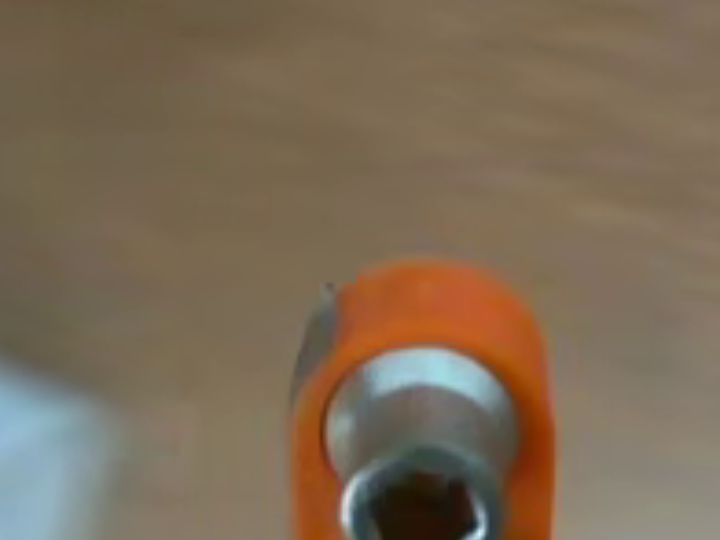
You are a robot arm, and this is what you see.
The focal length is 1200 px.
The z-distance from the camera to the spot at (670, 314) is 25.0 cm.
The spot at (181, 376) lies at roughly 26.4 cm from the camera.
Between the spot at (707, 479) and the spot at (45, 93), the distance is 16.3 cm.
The camera is separated from the spot at (45, 93) by 26.0 cm.
From the viewpoint of this photo, the spot at (523, 288) is 25.3 cm away.
